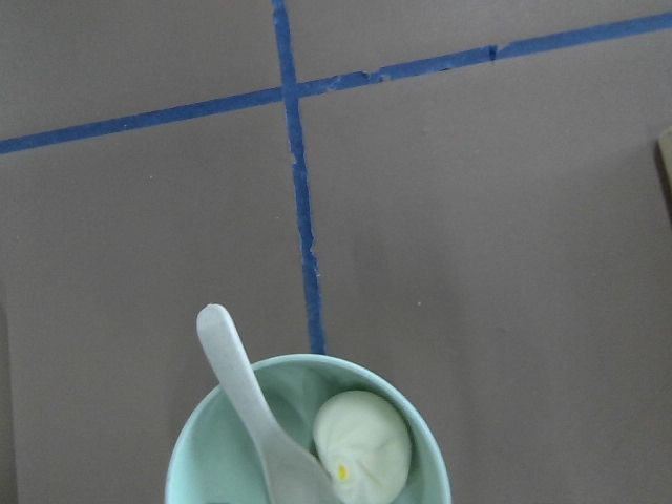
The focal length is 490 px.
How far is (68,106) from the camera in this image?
1.109 ft

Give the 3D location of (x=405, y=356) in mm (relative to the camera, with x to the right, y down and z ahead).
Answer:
(41, 63, 287)

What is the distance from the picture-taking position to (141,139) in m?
0.327

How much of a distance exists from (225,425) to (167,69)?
23.5 centimetres

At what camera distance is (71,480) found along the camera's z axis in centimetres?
30.7

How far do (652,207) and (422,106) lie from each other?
5.71 inches

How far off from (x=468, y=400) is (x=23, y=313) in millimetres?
293

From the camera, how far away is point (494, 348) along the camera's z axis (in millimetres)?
281

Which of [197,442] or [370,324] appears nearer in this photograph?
[197,442]

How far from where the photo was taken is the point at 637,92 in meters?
0.285

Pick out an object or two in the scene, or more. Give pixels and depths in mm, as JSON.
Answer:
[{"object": "bowl", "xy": [188, 454], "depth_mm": 248}, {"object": "bun", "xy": [362, 447], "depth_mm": 248}]

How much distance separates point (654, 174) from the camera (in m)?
0.279

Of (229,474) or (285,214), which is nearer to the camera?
(229,474)

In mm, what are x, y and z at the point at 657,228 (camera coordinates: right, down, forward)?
(182, -13, 275)

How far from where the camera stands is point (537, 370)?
0.906 feet

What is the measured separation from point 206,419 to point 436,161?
197mm

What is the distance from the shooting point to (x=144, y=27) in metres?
0.337

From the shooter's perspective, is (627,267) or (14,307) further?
(14,307)
